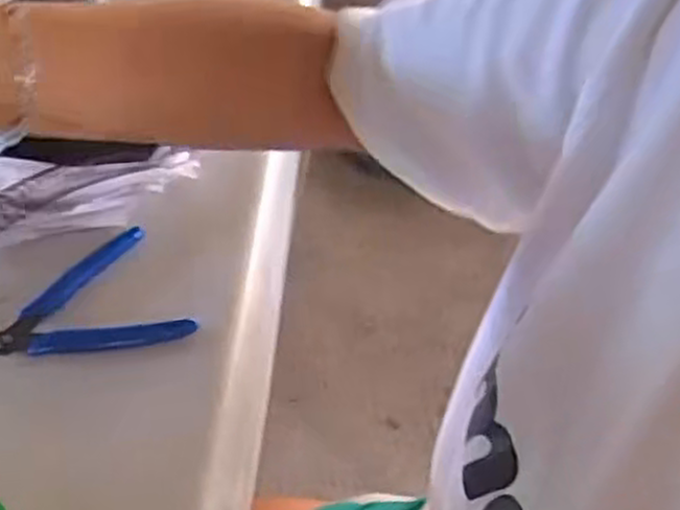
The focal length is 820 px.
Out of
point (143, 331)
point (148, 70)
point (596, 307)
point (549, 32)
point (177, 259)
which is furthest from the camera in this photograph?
point (177, 259)

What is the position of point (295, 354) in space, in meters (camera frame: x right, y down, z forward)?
(-0.077, 0.167, 1.362)

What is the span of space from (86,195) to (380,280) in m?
1.01

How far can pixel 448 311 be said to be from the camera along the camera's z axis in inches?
58.13

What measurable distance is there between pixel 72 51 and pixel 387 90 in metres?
0.15

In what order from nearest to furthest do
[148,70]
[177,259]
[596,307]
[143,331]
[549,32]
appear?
[596,307] < [549,32] < [148,70] < [143,331] < [177,259]

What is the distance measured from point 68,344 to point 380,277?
105.9cm

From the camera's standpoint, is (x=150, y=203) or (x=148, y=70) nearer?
(x=148, y=70)

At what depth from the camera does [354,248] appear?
58.21 inches

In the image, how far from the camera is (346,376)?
136.4cm

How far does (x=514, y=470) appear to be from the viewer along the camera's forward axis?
31.4 centimetres

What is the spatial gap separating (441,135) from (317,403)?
0.98m

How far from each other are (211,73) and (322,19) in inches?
2.63

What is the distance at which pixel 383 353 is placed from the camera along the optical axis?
1.40m

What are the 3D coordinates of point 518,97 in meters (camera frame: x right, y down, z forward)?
(0.066, -0.059, 0.331)

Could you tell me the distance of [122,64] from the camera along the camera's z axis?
34.6 centimetres

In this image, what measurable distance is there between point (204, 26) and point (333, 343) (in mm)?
1102

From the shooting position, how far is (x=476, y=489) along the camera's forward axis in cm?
32.9

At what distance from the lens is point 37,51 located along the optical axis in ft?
1.05

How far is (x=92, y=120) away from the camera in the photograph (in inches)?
13.89

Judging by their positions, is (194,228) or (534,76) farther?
(194,228)

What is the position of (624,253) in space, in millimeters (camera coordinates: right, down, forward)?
(89, 0, 277)

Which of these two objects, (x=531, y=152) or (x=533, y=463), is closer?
(x=533, y=463)
